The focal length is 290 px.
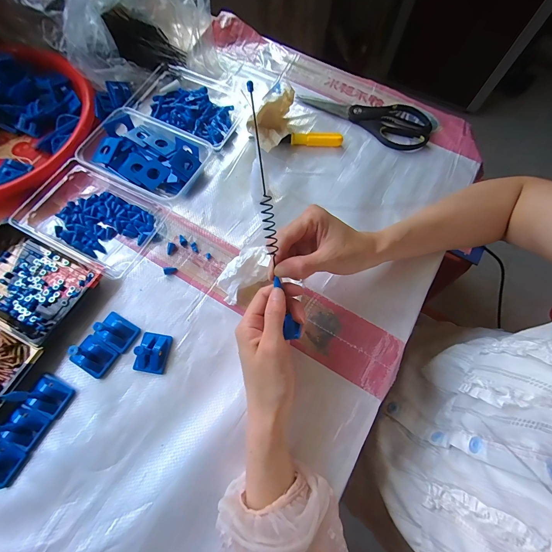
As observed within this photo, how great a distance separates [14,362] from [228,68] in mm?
561

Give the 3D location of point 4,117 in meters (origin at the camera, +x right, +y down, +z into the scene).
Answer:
(-0.416, -0.243, 0.433)

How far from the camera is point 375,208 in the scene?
41.6 centimetres

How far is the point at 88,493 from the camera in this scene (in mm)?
289

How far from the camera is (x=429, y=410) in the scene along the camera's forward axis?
412 millimetres

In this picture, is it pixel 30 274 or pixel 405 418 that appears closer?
pixel 30 274

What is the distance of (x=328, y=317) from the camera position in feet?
1.170

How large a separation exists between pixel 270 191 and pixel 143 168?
0.606 feet

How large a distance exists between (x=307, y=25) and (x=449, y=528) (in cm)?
176.7

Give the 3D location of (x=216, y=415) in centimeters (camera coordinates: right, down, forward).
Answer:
(-6.6, 15.2, 31.4)

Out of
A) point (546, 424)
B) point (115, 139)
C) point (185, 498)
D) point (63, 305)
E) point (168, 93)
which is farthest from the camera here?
point (168, 93)

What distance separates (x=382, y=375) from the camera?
1.104 ft

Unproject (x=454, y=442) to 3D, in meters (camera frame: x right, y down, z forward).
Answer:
(0.197, 0.183, 0.317)

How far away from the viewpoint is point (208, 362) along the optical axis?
33.7cm

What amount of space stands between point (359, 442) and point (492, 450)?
122 millimetres

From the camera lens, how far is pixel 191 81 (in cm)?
47.2

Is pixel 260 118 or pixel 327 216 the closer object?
pixel 327 216

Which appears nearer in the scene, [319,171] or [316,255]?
[316,255]

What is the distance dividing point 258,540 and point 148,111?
1.860 feet

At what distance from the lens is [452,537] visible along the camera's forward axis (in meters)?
0.255

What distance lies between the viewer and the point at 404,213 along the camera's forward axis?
411 millimetres

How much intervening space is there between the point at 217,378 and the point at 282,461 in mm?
115

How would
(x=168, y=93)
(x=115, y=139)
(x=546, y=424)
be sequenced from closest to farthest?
1. (x=546, y=424)
2. (x=115, y=139)
3. (x=168, y=93)
